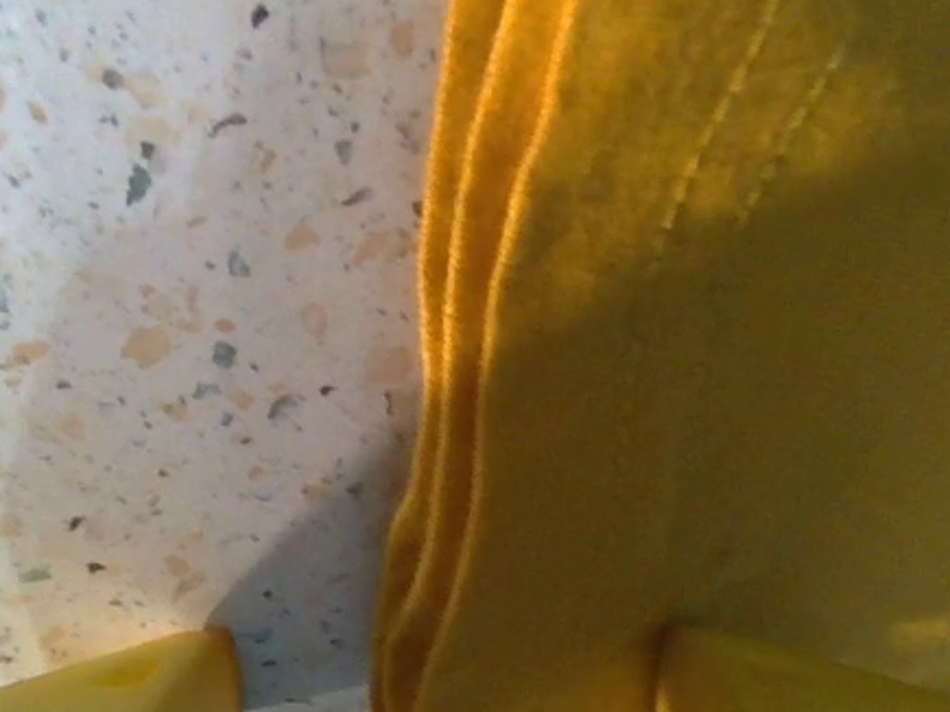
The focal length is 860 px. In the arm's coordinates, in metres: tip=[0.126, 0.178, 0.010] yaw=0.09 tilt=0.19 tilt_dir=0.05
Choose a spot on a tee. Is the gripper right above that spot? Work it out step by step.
Tee: pixel (776, 256)
Going straight down, the gripper lands at: (441, 669)
Offset right in the image ≈ 0.027 m
Offset up in the image ≈ 0.047 m
Image right, in the arm's axes = (cos(yaw), sin(yaw)) = (cos(0.09), sin(0.09)) = (0.996, 0.090)
Image up, in the arm's axes = (-sin(yaw), cos(yaw)) = (-0.090, 0.996)
Move = offset right × image right + offset up × image up = 0.027 × (0.996, 0.090) + 0.047 × (-0.090, 0.996) = (0.023, 0.049) m
Target = tip + move = (0.126, 0.178) + (0.023, 0.049) = (0.149, 0.227) m
Length of the move = √(0.023² + 0.049²) = 0.054 m
Lined up (within 0.02 m)? 0.054 ≥ 0.02, so no
